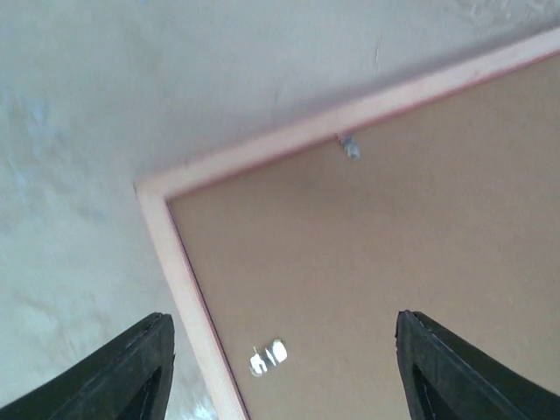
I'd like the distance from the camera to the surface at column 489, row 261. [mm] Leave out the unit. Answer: 214
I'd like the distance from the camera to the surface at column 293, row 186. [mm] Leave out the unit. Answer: 218
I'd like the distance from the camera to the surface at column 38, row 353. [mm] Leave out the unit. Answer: 202
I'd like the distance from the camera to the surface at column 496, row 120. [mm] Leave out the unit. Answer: 224
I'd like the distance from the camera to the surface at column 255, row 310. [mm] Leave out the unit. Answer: 209
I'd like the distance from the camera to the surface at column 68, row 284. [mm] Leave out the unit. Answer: 207
